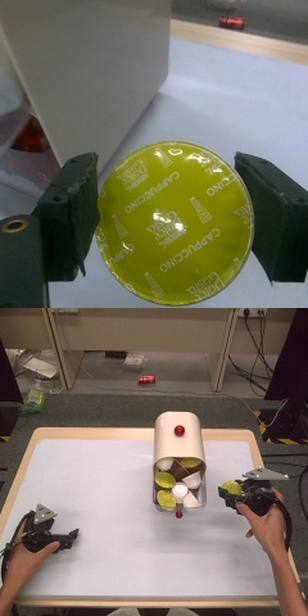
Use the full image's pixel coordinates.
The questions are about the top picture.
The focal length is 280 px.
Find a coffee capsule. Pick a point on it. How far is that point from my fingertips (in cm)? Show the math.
Where the fingertips would meet: at (161, 169), depth ≈ 11.2 cm
Coffee capsule: at (175, 222), depth ≈ 8.2 cm
Forward = object depth - fingertip depth = 8.2 - 11.2 = -3.0 cm
Right of the fingertips ≈ 0.2 cm
Down from the fingertips ≈ 1.4 cm
Distance = √(forward² + right² + down²) = √((-3.0)² + 0.2² + 1.4²) = 3.3 cm
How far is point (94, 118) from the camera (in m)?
0.17
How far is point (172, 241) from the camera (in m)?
0.08
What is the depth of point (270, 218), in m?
0.08
